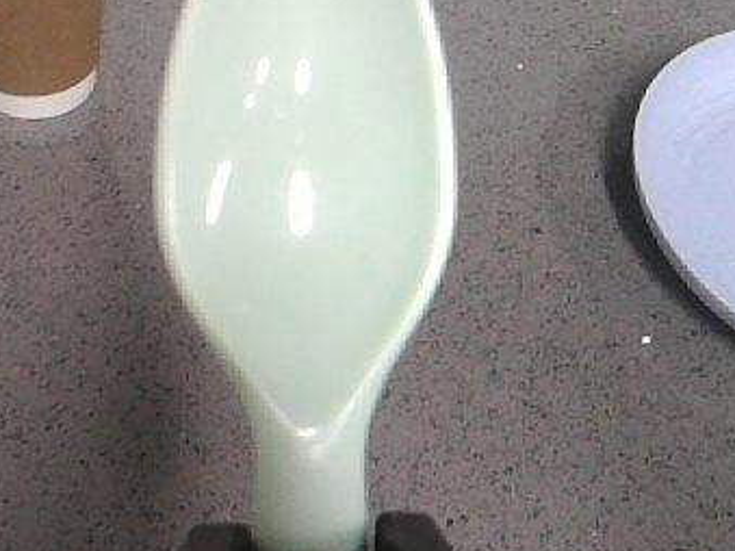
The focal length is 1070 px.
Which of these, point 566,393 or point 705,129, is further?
point 705,129

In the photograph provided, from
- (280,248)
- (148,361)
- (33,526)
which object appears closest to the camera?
(280,248)

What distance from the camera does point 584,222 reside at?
0.524 meters

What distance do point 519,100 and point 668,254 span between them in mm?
127

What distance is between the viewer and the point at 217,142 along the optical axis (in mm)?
119

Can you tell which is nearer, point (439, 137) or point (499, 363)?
point (439, 137)

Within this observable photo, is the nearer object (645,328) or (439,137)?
(439,137)

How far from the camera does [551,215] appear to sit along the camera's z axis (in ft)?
1.718

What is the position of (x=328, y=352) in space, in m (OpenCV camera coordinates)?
(-0.004, 0.008, 0.117)

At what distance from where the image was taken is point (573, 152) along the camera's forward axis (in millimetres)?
551

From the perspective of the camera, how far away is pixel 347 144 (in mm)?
120

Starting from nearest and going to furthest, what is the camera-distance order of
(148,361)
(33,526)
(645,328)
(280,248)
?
(280,248) → (33,526) → (148,361) → (645,328)

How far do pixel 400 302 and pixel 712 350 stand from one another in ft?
1.319

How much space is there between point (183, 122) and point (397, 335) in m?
0.034

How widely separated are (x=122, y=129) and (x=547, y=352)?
227 millimetres

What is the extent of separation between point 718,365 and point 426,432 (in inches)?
5.53

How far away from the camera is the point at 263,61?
12.0 centimetres

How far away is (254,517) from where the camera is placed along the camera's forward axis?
4.49 inches

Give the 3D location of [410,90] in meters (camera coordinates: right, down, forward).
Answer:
(0.005, -0.021, 0.121)

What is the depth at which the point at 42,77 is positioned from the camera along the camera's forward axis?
0.489 m

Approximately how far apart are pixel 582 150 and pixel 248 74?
451mm

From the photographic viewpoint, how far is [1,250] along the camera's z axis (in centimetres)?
46.3

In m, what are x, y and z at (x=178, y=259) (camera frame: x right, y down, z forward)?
(-0.021, -0.002, 0.119)
